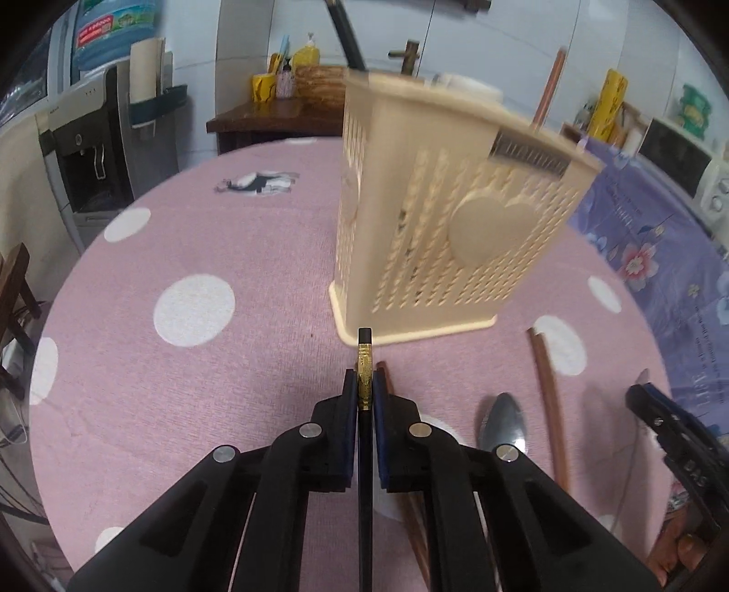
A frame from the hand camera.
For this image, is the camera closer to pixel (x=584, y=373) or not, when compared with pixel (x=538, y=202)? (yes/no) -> no
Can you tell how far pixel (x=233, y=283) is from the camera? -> 8.1 inches
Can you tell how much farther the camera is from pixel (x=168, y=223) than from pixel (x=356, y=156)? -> 5.5 inches
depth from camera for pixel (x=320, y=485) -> 2.5 inches
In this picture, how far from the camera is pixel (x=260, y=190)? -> 12.0 inches
